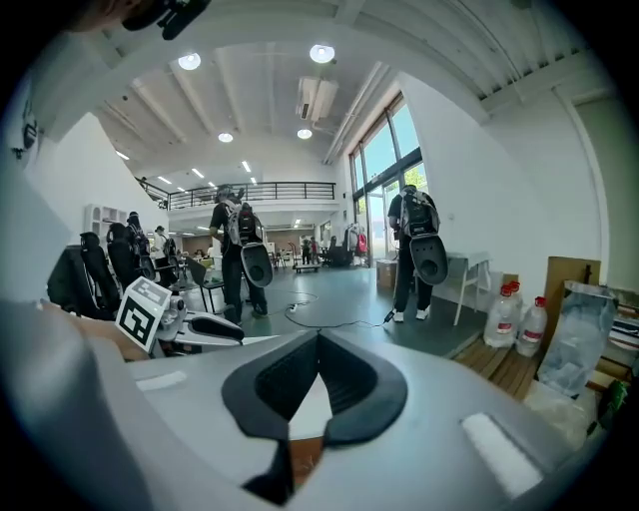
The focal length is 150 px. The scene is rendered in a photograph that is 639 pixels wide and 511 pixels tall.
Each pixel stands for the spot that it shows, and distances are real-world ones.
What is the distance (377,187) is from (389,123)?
174.9 centimetres

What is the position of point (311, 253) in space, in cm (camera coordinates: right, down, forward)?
(-33.7, -6.3, 546.7)

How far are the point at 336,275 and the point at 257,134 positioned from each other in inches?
247.56

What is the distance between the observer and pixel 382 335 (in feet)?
4.12

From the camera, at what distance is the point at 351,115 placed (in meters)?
3.41

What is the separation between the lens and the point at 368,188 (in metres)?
4.33

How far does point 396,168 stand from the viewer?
9.994 feet

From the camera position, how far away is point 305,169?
5.69 metres

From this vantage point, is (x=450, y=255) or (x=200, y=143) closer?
(x=450, y=255)

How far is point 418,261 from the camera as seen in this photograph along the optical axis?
1179 millimetres

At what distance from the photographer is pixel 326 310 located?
1891 millimetres

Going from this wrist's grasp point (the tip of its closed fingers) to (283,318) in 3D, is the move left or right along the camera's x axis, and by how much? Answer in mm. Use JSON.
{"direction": "left", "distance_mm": 437}

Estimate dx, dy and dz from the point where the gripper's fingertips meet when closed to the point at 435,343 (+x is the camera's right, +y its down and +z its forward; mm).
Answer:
(999, 713, 890)

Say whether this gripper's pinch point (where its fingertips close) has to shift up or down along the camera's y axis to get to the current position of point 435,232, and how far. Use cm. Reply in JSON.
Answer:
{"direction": "up", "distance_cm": 26.1}

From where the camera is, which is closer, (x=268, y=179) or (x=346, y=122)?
(x=346, y=122)

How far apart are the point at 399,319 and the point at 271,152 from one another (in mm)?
6864

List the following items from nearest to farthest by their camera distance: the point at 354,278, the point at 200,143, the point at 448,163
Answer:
the point at 448,163 < the point at 354,278 < the point at 200,143

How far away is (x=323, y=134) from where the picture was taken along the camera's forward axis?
196.26 inches

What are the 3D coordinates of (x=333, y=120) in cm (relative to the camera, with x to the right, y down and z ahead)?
(48.3, -474.7, 427.0)

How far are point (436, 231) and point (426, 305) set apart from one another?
801 mm

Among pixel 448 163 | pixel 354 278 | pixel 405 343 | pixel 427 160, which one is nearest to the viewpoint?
pixel 405 343

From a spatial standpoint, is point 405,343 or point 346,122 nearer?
point 405,343

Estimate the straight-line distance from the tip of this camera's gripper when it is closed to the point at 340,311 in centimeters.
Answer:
188.1

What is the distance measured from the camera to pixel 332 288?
9.115 feet

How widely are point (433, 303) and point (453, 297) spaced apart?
0.31 metres

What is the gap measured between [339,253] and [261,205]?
350.1cm

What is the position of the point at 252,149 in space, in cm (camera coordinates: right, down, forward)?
(-278.7, -432.6, 513.2)
